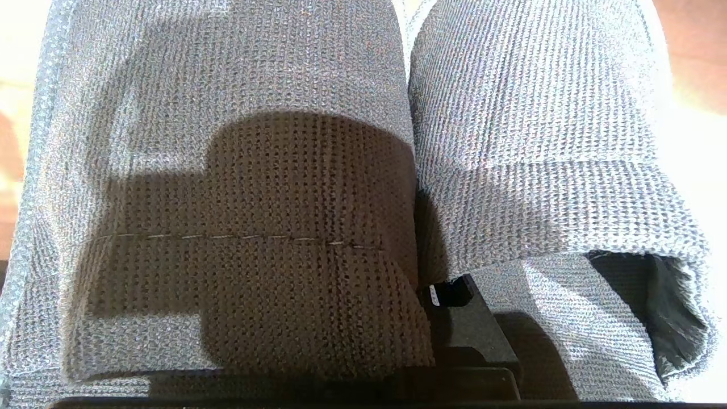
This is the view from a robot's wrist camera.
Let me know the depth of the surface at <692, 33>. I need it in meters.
about 0.489 meters
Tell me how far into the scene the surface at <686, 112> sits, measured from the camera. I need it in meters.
about 0.511 meters
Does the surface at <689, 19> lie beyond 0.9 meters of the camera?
no
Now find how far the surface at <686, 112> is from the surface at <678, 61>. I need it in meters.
about 0.073 meters
